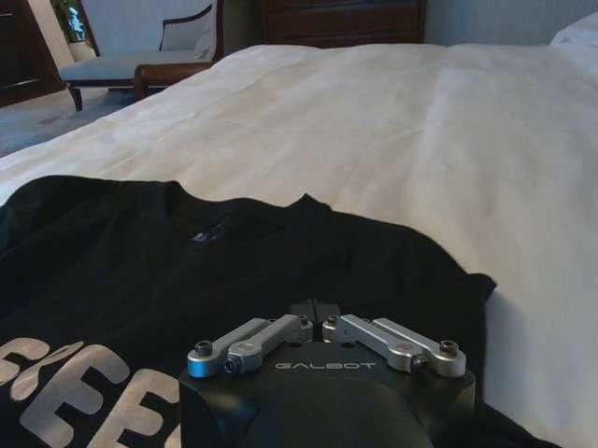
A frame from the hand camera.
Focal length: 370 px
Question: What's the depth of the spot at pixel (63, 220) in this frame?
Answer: 33.9 centimetres.

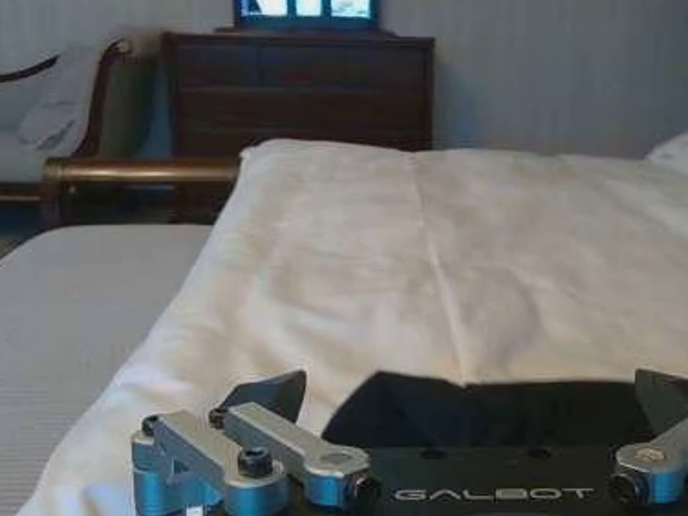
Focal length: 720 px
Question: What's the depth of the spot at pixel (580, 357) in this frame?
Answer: 63.3 centimetres.

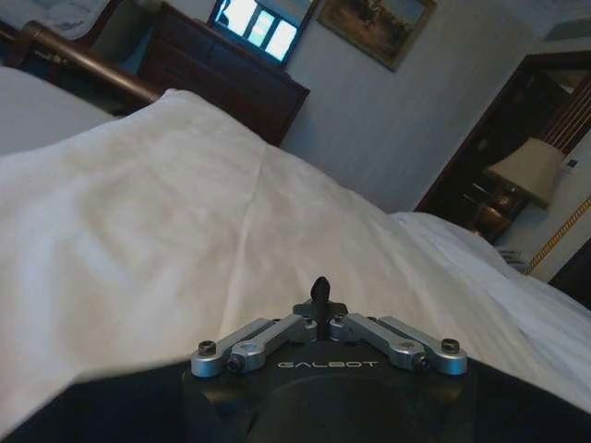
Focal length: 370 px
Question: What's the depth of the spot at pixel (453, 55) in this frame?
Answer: 317.8 centimetres.

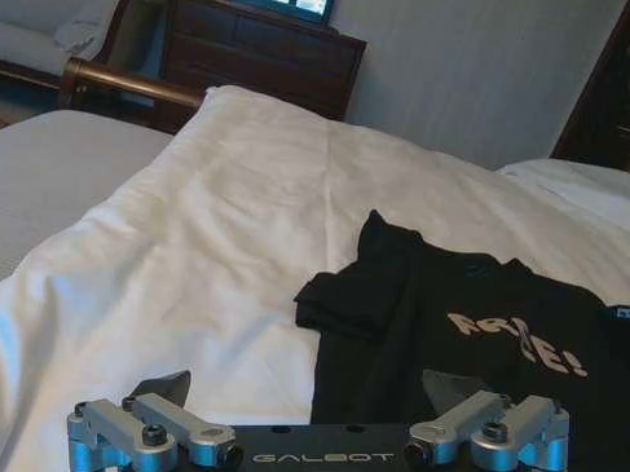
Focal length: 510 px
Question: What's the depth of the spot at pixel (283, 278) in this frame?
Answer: 54.0 centimetres.

